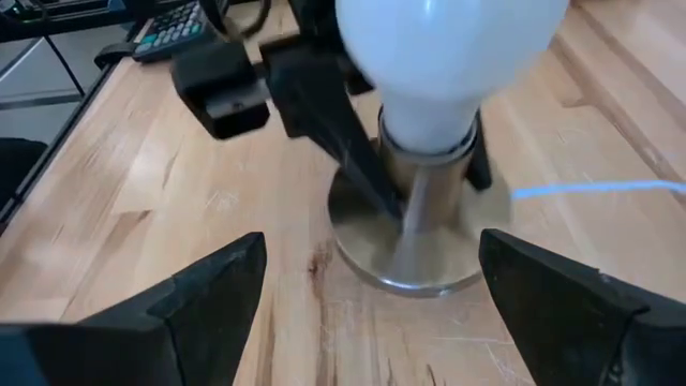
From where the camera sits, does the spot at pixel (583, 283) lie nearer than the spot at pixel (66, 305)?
yes

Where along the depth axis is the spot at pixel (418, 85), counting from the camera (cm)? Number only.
11.4

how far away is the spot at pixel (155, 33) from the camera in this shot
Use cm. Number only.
49.9

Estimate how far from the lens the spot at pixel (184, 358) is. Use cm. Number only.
6.1

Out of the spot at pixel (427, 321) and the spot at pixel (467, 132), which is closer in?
spot at pixel (467, 132)

